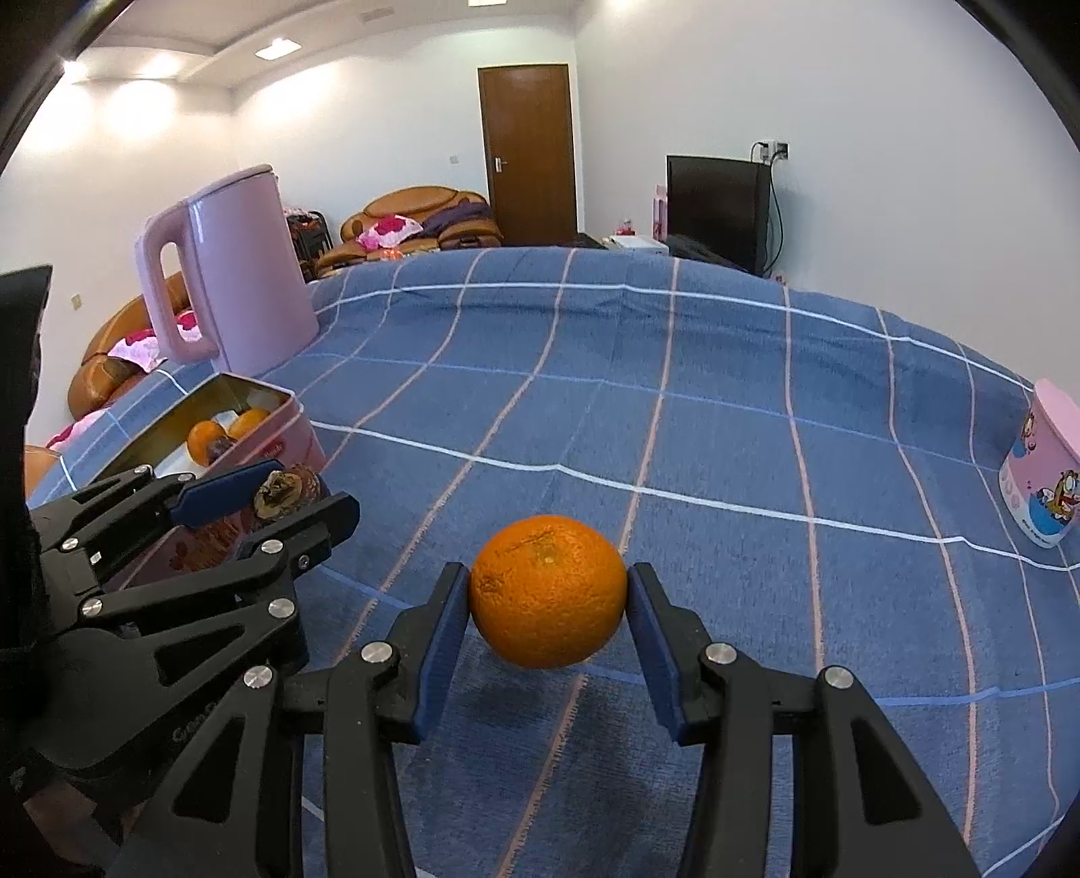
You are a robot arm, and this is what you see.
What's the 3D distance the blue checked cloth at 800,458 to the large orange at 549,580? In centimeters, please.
As the crow flies, the blue checked cloth at 800,458 to the large orange at 549,580 is 17.8 cm.
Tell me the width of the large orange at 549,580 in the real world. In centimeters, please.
The large orange at 549,580 measures 4.2 cm across.
